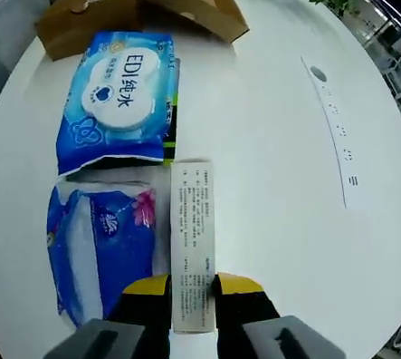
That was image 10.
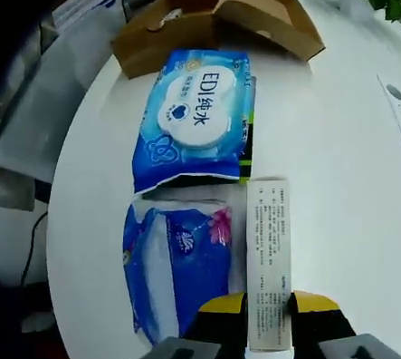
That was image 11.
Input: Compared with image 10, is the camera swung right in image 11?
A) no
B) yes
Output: A) no
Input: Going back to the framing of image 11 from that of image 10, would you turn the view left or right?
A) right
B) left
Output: B) left
